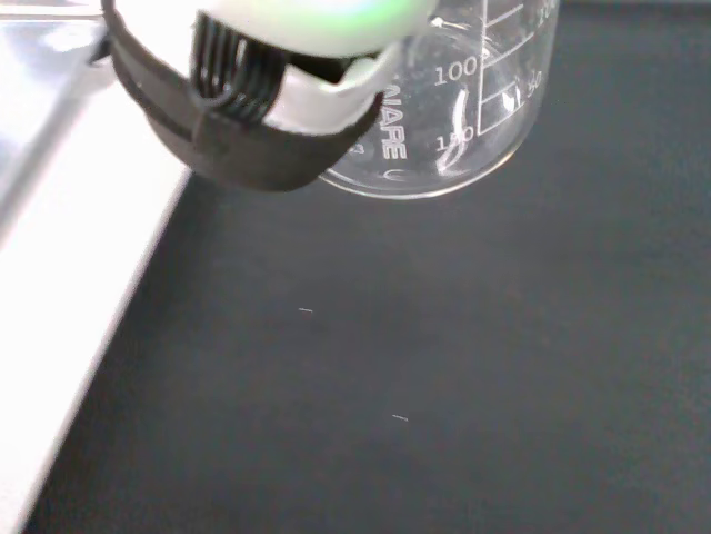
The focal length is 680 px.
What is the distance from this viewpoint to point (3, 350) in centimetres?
26.2

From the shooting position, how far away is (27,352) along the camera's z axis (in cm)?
26.1

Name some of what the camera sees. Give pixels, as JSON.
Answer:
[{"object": "clear glass beaker", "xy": [467, 111]}]
